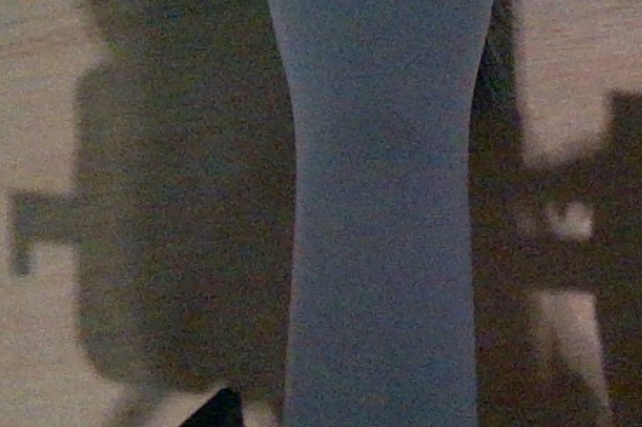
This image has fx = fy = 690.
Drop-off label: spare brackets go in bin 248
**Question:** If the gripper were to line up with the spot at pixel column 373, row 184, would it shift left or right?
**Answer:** left

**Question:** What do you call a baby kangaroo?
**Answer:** A joey

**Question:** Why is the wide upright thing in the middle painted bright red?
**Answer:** It isn't red; the upright thing in the middle is a bluish grey.

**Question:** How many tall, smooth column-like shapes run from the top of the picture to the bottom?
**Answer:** Just one

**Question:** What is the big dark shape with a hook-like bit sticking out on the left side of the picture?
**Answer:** A shadow

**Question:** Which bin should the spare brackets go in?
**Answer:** The spare brackets should go in bin 248.

